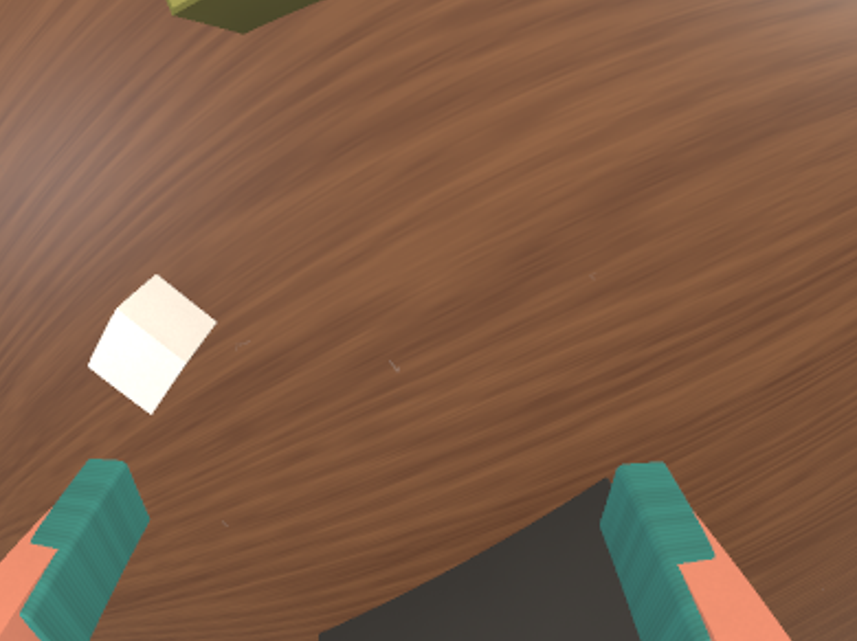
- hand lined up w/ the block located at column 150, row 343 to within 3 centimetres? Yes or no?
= no
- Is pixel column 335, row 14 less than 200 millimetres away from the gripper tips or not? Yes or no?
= yes
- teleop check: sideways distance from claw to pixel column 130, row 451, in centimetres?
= left by 6.8
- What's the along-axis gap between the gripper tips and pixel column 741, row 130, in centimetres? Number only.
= 2.3
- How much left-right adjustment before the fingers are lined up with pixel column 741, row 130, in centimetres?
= right by 7.3
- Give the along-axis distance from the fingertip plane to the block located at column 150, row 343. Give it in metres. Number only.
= 0.009
